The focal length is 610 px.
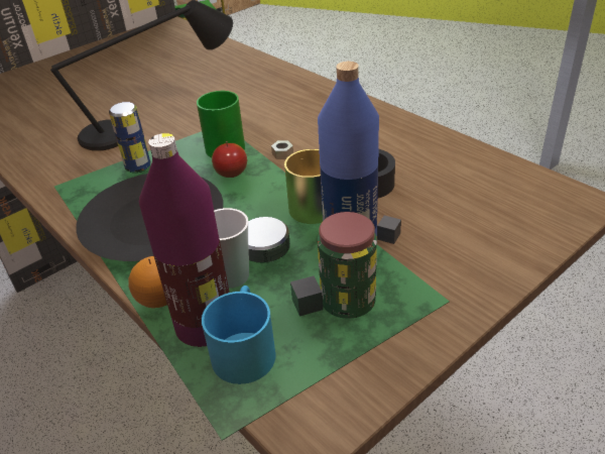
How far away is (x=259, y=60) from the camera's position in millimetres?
1632

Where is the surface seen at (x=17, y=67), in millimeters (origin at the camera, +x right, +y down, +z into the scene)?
(-791, -444, 1694)

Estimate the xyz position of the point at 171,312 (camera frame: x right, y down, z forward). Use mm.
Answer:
(-180, 117, 843)

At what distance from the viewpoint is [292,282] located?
0.90m

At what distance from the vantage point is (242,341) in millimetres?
761

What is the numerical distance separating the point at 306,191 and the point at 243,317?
10.50 inches

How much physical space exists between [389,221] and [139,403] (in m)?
0.98

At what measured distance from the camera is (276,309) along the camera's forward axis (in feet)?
3.00

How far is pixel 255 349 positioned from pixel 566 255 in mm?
523

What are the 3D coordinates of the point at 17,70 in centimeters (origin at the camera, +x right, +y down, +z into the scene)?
(-78.6, -43.2, 168.3)

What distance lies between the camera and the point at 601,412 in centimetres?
153.8

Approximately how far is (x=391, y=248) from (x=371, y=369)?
0.818ft

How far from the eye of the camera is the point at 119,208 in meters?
1.13

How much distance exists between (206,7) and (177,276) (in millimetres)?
759

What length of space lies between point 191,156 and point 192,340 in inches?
20.24

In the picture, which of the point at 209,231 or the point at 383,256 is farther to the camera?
the point at 383,256

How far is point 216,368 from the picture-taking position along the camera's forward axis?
2.671 ft

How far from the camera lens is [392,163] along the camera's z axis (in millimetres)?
1117

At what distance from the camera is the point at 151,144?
70.0 cm
